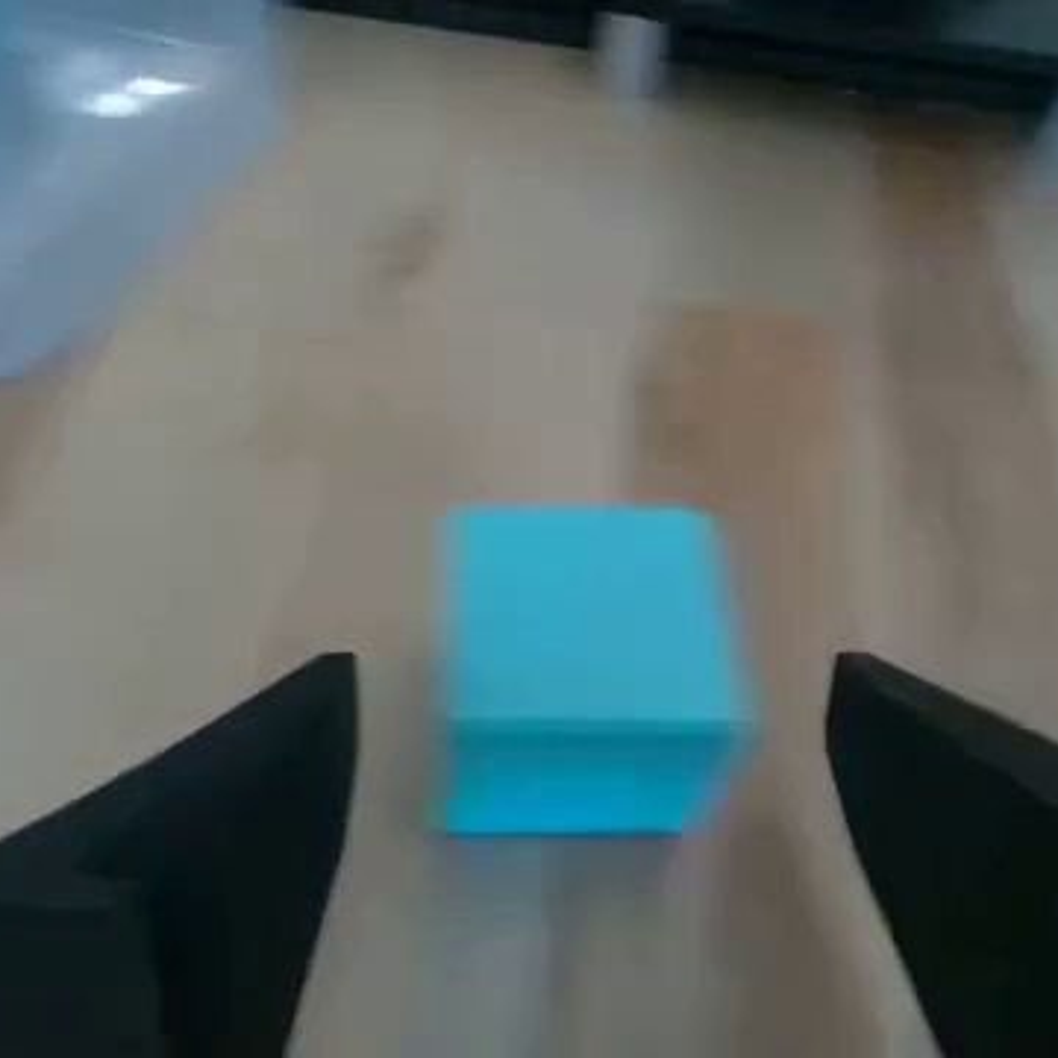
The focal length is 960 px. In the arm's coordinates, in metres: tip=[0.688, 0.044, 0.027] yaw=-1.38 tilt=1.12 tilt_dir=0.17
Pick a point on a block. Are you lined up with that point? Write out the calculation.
Block: pixel (589, 668)
Going straight down, the gripper lands at: (597, 696)
Offset right in the picture: about -0.003 m
Offset up in the picture: about -0.006 m, after correcting for the viewing angle (in raw pixels, the point is above the landing spot)
Picture right, in the arm's axes = (cos(yaw), sin(yaw)) = (cos(-1.38), sin(-1.38)) = (0.190, -0.982)
Picture up, in the arm's axes = (-sin(yaw), cos(yaw)) = (0.982, 0.190)
Move = offset right * picture right + offset up * picture up = -0.003 * (0.190, -0.982) + (-0.006) * (0.982, 0.190) = (-0.006, 0.002) m
Target = tip + move = (0.688, 0.044) + (-0.006, 0.002) = (0.682, 0.046) m
Distance to move = sqrt((-0.006)^2 + 0.002^2) = 0.006 m
Lined up (within 0.02 m)? 0.006 < 0.02, so yes
